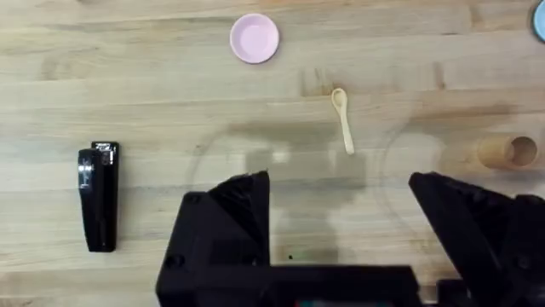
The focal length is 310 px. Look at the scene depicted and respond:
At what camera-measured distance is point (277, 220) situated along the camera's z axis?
1.714ft

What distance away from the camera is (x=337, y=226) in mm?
522

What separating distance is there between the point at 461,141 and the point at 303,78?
28.2cm

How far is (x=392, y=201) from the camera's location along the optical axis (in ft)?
1.71

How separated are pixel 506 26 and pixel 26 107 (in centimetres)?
80.4

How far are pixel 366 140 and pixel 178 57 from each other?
34.1cm

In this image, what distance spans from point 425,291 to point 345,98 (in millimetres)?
353

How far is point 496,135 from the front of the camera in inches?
20.14

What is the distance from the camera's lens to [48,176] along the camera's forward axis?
0.52 m

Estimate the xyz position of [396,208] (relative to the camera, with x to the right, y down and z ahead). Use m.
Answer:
(0.212, 0.087, 0.520)

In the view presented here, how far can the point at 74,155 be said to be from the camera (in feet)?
1.71

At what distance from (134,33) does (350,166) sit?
42.0 centimetres

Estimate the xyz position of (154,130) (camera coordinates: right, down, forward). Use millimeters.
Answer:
(-193, -43, 519)

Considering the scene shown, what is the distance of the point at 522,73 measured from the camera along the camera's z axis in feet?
1.67

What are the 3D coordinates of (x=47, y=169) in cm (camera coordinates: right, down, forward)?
(-37.5, 2.1, 52.2)

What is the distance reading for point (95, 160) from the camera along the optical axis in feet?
1.54

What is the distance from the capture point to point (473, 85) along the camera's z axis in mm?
510

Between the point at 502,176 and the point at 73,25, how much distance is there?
75.7 centimetres
